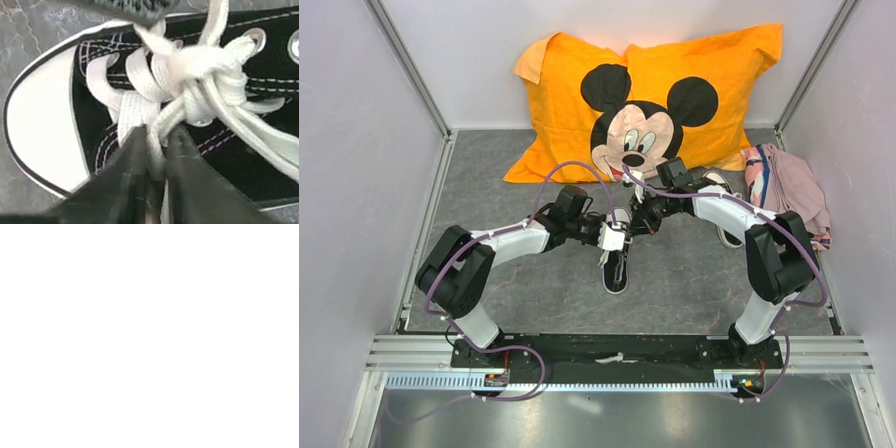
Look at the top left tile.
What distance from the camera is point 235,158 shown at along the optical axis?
0.170 m

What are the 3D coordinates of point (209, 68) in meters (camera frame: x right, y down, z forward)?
(0.016, -0.012, 0.121)

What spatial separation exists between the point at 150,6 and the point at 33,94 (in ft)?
0.336

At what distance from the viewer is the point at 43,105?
0.200 meters

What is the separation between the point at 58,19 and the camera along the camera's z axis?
25.3 cm

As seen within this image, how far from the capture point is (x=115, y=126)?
0.179 meters

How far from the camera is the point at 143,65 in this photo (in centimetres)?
15.6

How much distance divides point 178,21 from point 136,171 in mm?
83

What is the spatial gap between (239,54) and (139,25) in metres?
0.029

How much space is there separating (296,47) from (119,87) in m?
0.068

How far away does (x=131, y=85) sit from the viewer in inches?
6.39

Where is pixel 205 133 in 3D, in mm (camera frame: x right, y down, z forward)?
(21, 8, 171)

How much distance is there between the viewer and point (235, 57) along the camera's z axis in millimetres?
123

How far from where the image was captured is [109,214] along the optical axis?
0.268ft

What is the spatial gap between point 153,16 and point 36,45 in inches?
6.23

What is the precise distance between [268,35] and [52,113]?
0.345 feet

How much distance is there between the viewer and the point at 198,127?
0.170 m

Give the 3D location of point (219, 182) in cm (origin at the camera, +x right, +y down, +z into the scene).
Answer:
(1.5, 1.5, 9.9)
